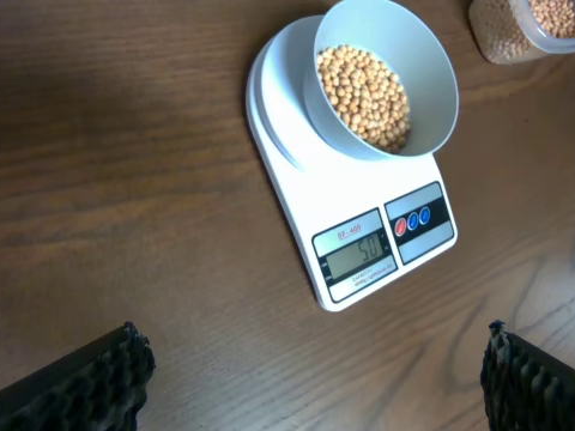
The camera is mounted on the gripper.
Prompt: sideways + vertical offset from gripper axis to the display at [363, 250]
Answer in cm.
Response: Right 3.5 centimetres and down 9.1 centimetres.

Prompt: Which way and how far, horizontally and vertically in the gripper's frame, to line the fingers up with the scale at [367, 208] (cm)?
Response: Right 3.8 centimetres and down 6.2 centimetres.

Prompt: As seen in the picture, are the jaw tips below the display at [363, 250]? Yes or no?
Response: Yes.

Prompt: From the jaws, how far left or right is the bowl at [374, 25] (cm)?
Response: Right 4.1 centimetres.

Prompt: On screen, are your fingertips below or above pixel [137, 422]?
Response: Above.

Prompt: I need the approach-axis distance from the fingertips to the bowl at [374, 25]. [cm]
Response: ~26.1 centimetres.

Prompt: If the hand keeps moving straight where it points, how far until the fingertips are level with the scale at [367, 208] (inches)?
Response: ~8.5 inches.

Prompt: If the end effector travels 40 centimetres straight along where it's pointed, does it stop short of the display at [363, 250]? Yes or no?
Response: No.

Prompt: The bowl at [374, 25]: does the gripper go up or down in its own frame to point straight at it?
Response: Up.

